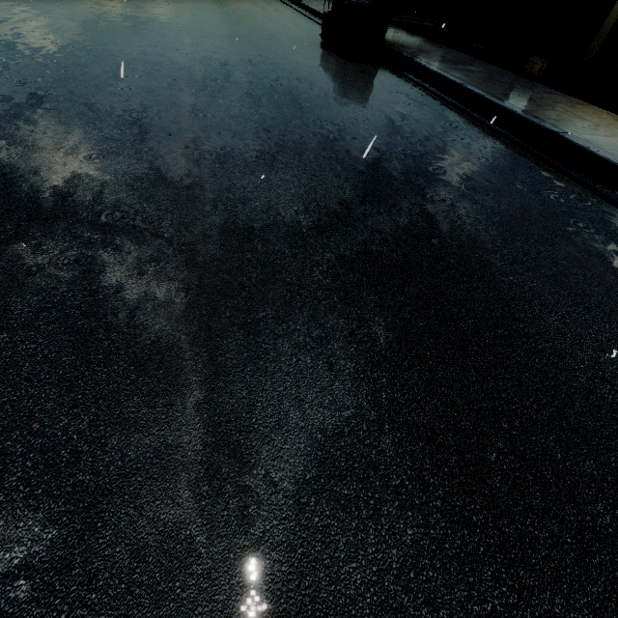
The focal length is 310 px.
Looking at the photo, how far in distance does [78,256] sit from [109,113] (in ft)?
10.3

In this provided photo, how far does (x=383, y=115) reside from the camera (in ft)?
18.2

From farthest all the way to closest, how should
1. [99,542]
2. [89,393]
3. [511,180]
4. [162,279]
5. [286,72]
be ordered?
1. [286,72]
2. [511,180]
3. [162,279]
4. [89,393]
5. [99,542]

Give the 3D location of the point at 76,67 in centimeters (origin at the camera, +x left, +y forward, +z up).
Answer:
(412, 548, 429)

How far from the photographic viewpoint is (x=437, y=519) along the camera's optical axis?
1.45 metres

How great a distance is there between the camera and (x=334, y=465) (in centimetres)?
156

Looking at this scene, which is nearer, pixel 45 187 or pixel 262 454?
pixel 262 454

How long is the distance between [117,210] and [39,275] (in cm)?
90

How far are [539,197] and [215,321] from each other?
429 cm

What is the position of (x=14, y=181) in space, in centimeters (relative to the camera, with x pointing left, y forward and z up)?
(278, 292, 121)

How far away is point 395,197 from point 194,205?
7.14 ft

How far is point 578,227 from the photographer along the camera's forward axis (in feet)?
11.5

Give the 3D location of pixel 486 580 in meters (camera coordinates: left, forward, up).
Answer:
(-0.76, 1.32, -1.16)

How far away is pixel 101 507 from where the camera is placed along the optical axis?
1.34 m

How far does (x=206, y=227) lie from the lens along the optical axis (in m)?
2.76

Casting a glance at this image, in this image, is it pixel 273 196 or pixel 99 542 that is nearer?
pixel 99 542

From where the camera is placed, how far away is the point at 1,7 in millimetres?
8273

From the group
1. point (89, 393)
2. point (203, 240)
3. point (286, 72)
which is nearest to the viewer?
point (89, 393)

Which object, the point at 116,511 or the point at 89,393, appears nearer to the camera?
the point at 116,511

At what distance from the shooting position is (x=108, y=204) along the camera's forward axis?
2838 mm

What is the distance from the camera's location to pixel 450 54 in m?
9.52

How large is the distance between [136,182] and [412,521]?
362cm

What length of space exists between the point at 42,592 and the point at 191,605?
1.81ft
